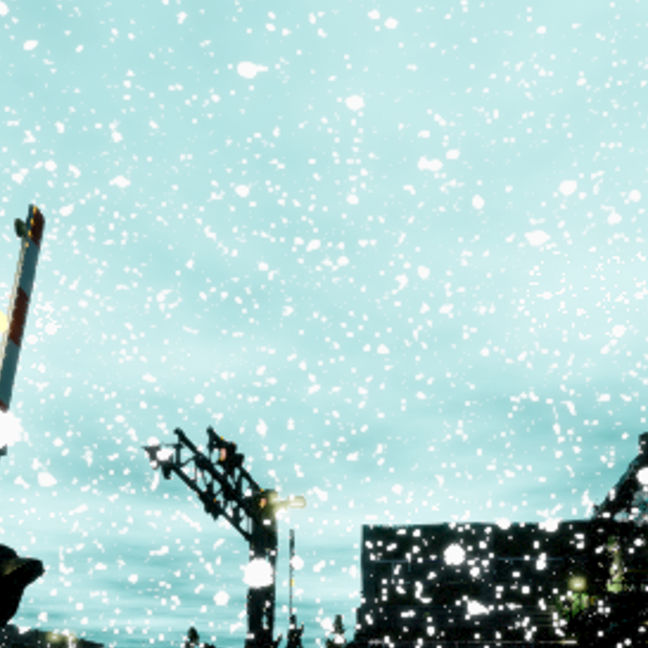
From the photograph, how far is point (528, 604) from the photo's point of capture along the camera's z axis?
46841 millimetres

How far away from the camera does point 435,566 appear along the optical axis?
49.1 m

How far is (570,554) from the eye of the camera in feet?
158

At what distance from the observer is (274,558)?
77.0ft

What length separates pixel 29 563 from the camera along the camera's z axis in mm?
6831

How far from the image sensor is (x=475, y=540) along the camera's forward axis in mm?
49435

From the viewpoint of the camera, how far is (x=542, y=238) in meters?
7.30

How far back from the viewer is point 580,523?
161 feet

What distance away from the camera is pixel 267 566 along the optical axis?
3480mm
